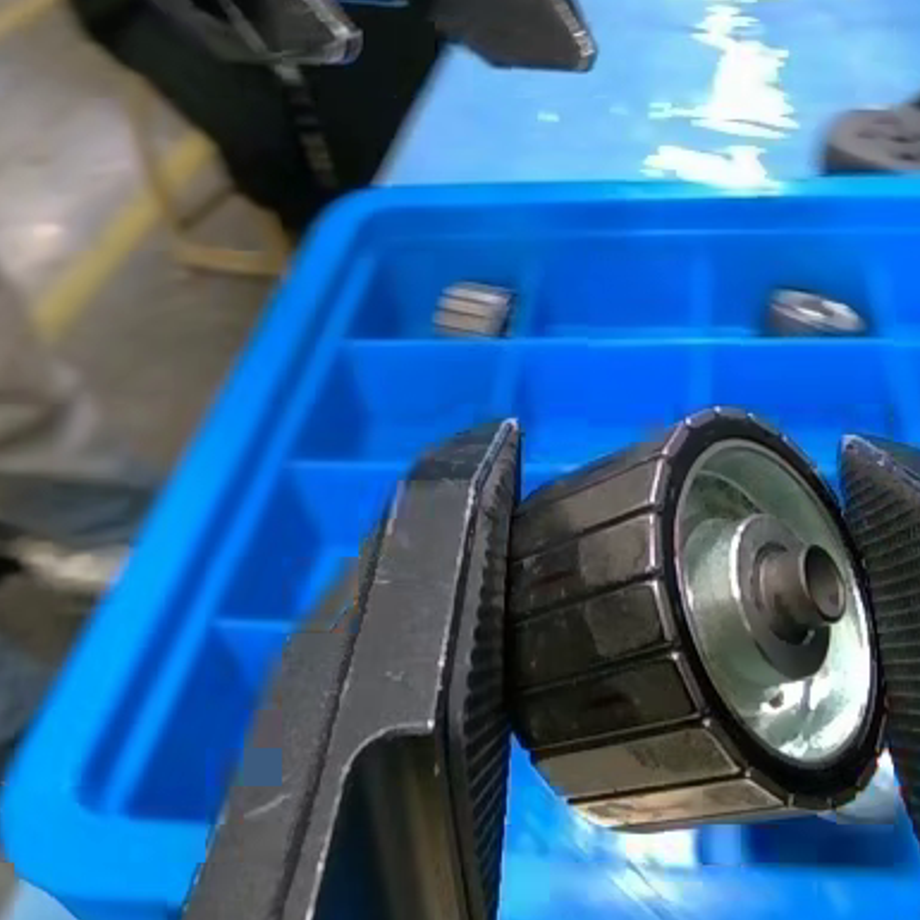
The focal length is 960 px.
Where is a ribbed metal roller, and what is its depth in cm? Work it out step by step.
Position in the image: (691, 639)
Endpoints: (663, 437), (711, 821)
Span in pixels = sqrt((711 - 663)**2 + (821 - 437)**2) = 387 px
Real span ~ 3.3 cm
Depth = focal length * real span / span in pixels = 960 * 3.3 / 387 = 8.2 cm
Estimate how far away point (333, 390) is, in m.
0.251
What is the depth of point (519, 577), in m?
0.088
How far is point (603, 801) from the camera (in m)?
0.086
